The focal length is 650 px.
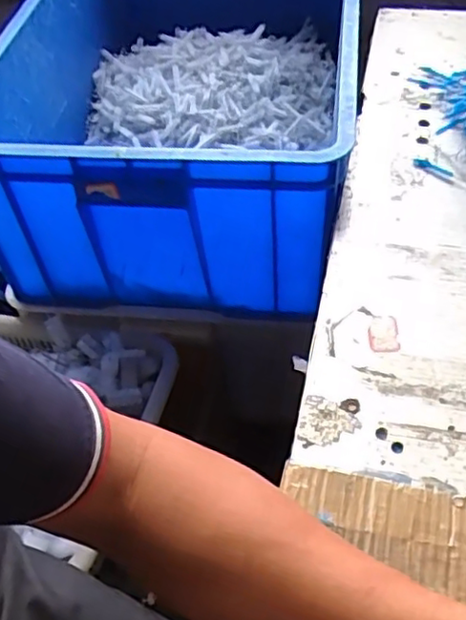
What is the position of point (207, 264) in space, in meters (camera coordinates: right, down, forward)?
(-0.028, -0.051, 0.730)

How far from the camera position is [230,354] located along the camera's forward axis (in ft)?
2.61

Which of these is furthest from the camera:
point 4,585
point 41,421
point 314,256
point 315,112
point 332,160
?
point 315,112

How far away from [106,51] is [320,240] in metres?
0.61

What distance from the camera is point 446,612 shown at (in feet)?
1.09

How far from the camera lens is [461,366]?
497mm

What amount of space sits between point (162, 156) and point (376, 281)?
229 mm

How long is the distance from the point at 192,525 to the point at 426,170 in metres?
0.44

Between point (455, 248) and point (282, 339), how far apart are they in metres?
0.26

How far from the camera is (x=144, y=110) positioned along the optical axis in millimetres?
963

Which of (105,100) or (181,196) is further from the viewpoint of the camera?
(105,100)

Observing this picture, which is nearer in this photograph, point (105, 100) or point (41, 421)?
point (41, 421)

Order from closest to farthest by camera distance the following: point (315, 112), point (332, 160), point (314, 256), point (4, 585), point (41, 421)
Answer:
point (41, 421) < point (4, 585) < point (332, 160) < point (314, 256) < point (315, 112)

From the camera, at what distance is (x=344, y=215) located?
62.0cm

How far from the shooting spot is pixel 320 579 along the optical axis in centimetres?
34.6

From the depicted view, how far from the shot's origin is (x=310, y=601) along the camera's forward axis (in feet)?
1.12

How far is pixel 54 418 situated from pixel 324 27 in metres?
0.92

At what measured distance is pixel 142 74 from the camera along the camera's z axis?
101.2 cm

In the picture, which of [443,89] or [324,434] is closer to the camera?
[324,434]

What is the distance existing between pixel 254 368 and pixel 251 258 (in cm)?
14.8

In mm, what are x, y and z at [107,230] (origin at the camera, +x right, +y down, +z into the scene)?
(-134, -85, 694)

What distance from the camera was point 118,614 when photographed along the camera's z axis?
1.535 ft

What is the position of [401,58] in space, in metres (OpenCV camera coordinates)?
(0.206, -0.308, 0.802)
